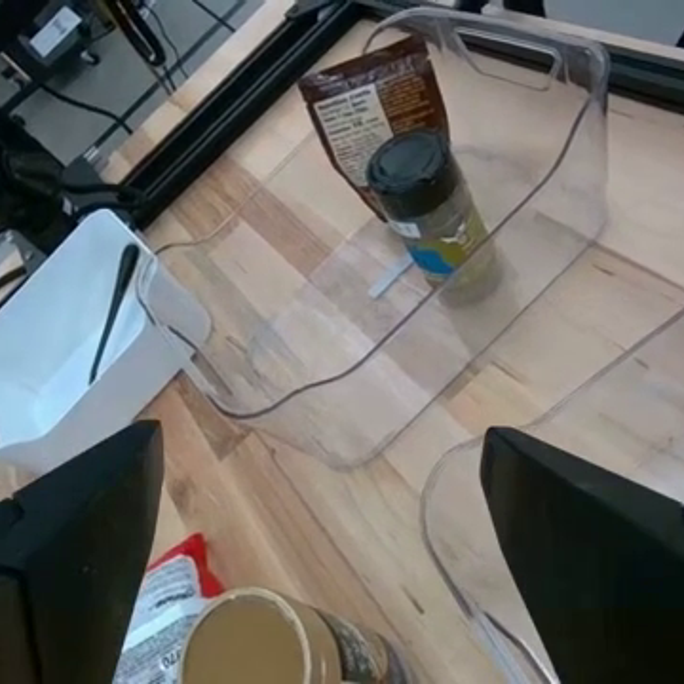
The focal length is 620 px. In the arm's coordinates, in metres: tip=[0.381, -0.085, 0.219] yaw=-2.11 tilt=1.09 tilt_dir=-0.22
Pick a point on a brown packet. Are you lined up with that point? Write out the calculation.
Brown packet: at (371, 95)
Spot straight below the gripper: (567, 659)
Gap right in the picture ≈ -0.012 m
Gap up in the picture ≈ 0.284 m
Picture right, in the arm's axes = (cos(yaw), sin(yaw)) = (cos(-2.11), sin(-2.11)) = (-0.513, -0.858)
Picture up, in the arm's axes = (-sin(yaw), cos(yaw)) = (0.858, -0.513)
Move = gap right × picture right + gap up × picture up = -0.012 × (-0.513, -0.858) + 0.284 × (0.858, -0.513) = (0.250, -0.135) m
Goal = tip + move = (0.381, -0.085) + (0.250, -0.135) = (0.631, -0.220) m
Length of the move = √(0.250² + (-0.135)²) = 0.284 m
Lined up (within 0.02 m)? 0.284 ≥ 0.02, so no
